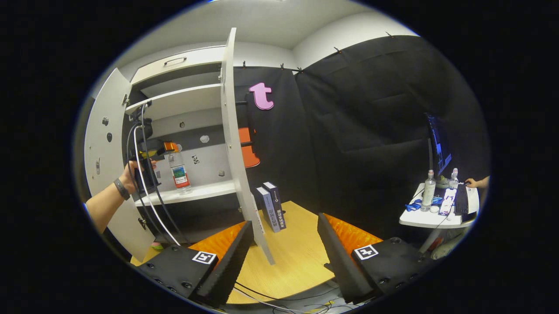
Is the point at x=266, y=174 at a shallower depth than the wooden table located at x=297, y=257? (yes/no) no
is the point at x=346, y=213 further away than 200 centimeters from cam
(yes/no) no
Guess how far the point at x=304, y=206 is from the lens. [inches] approx. 48.4 inches
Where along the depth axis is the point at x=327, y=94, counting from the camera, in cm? approx. 96.8 centimeters
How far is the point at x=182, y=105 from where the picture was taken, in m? approx. 0.529 meters
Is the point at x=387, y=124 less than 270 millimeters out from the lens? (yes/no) no
